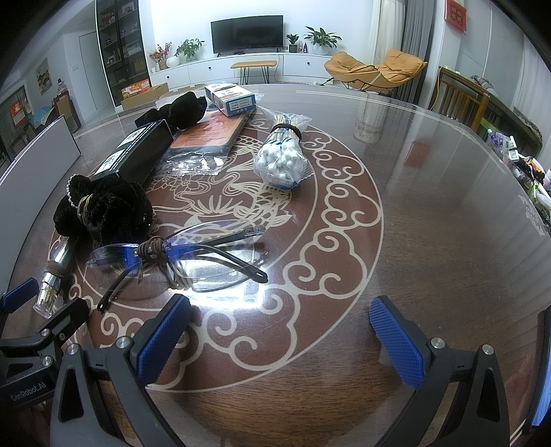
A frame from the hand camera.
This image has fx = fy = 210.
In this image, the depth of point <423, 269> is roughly 12.4 centimetres.
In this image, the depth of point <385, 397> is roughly 7.8 centimetres.
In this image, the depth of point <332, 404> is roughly 8.0 centimetres.
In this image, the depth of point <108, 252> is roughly 10.4 centimetres.
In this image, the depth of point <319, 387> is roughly 8.6 centimetres.
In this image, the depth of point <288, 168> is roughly 14.8 centimetres.
